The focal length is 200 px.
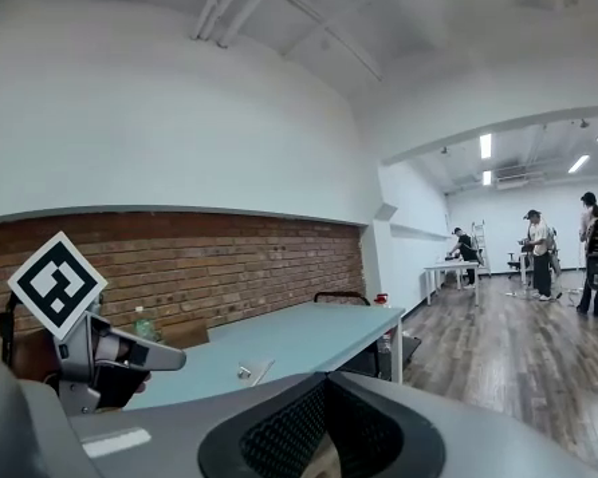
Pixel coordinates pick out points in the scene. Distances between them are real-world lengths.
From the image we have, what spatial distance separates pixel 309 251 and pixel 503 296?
4061mm

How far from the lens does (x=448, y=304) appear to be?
3005 mm

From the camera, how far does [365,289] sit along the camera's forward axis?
2126 millimetres

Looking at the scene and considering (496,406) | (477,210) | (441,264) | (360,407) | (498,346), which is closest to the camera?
(360,407)

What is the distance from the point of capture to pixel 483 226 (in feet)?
14.90

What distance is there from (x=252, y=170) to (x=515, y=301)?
14.229 ft

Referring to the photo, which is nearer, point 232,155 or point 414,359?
point 232,155

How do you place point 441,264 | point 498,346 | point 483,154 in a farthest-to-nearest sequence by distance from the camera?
point 441,264, point 483,154, point 498,346

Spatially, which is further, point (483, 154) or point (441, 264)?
point (441, 264)

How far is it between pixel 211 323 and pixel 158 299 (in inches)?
12.40

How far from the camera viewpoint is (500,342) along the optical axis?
51.15 inches

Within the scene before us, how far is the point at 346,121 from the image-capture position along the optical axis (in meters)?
2.25

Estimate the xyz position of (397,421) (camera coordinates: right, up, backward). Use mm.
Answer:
(33, -63, -47)

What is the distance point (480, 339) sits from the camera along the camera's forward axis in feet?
4.92

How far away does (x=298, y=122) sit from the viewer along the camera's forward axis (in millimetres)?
1678

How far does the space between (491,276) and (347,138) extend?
241.90 inches

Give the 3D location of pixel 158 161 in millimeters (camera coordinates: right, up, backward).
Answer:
(-714, 411, -940)

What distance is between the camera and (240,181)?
1.23 m

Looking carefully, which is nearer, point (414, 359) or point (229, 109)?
point (229, 109)

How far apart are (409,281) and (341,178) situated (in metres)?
2.16

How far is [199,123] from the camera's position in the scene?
3.647 ft

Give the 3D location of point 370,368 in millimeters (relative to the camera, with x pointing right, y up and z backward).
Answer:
(490, -909, -1170)

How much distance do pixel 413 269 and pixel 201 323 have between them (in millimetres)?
3377
